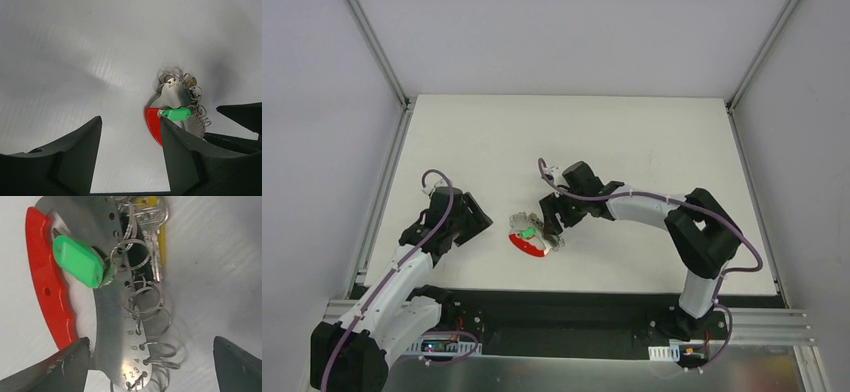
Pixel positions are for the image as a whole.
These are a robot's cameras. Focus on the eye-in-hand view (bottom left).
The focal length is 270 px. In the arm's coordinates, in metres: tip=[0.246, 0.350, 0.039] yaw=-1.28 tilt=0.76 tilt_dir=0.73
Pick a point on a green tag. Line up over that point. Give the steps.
Green tag: pixel (78, 261)
Spot straight below the gripper: (167, 331)
Gap right in the image ~ -0.055 m
Gap up in the image ~ 0.045 m
Image right, in the arm's axes = (cos(yaw), sin(yaw)) = (cos(-1.28), sin(-1.28)) = (0.287, -0.958)
Image up, in the arm's axes = (-sin(yaw), cos(yaw)) = (0.958, 0.287)
Move = gap right * image right + gap up * image up = -0.055 * (0.287, -0.958) + 0.045 * (0.958, 0.287) = (0.027, 0.066) m
Goal = tip + move = (0.246, 0.350) + (0.027, 0.066) = (0.273, 0.416) m
Distance to move = sqrt(0.027**2 + 0.066**2) = 0.071 m
Lined up to begin with (within 0.02 m)? 0.071 >= 0.02, so no
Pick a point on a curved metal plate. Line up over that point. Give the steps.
Curved metal plate: pixel (112, 309)
Spot straight below the gripper: (167, 331)
Gap right in the image ~ -0.034 m
Gap up in the image ~ 0.014 m
Image right, in the arm's axes = (cos(yaw), sin(yaw)) = (cos(-1.28), sin(-1.28)) = (0.287, -0.958)
Image up, in the arm's axes = (-sin(yaw), cos(yaw)) = (0.958, 0.287)
Move = gap right * image right + gap up * image up = -0.034 * (0.287, -0.958) + 0.014 * (0.958, 0.287) = (0.004, 0.037) m
Goal = tip + move = (0.246, 0.350) + (0.004, 0.037) = (0.250, 0.387) m
Distance to move = sqrt(0.004**2 + 0.037**2) = 0.037 m
Lined up to begin with (within 0.02 m)? 0.037 >= 0.02, so no
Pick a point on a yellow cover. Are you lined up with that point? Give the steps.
Yellow cover: pixel (162, 247)
Spot straight below the gripper: (167, 331)
Gap right in the image ~ -0.003 m
Gap up in the image ~ 0.053 m
Image right, in the arm's axes = (cos(yaw), sin(yaw)) = (cos(-1.28), sin(-1.28)) = (0.287, -0.958)
Image up, in the arm's axes = (-sin(yaw), cos(yaw)) = (0.958, 0.287)
Move = gap right * image right + gap up * image up = -0.003 * (0.287, -0.958) + 0.053 * (0.958, 0.287) = (0.050, 0.018) m
Goal = tip + move = (0.246, 0.350) + (0.050, 0.018) = (0.296, 0.368) m
Distance to move = sqrt(0.050**2 + 0.018**2) = 0.053 m
Lined up (within 0.02 m)? 0.053 >= 0.02, so no
